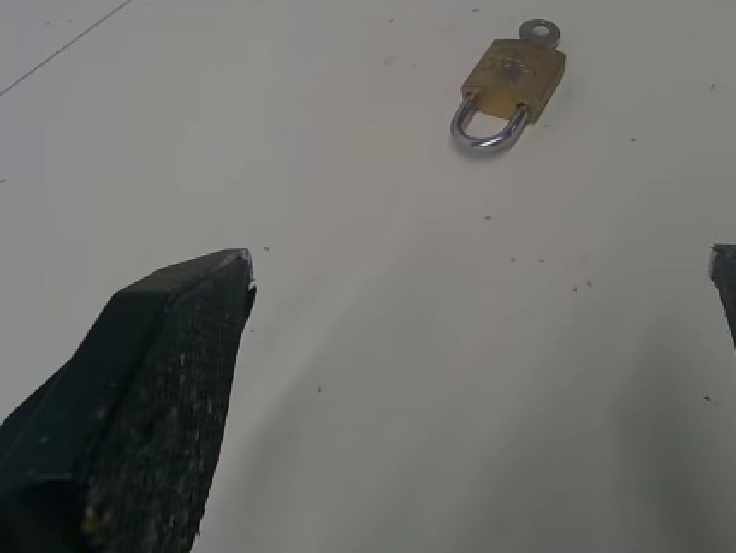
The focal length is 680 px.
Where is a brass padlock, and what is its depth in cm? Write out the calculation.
Pixel: (517, 74)
Edges: (476, 66), (544, 107)
Size in the image = sqrt((544 - 476)^2 + (107 - 66)^2) = 79 px
Real size: about 2.3 cm
Depth = focal length * real size / size in the image = 680 * 2.3 / 79 = 19.8 cm
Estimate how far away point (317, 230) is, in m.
0.178
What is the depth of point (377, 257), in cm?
16.9
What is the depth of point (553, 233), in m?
0.164
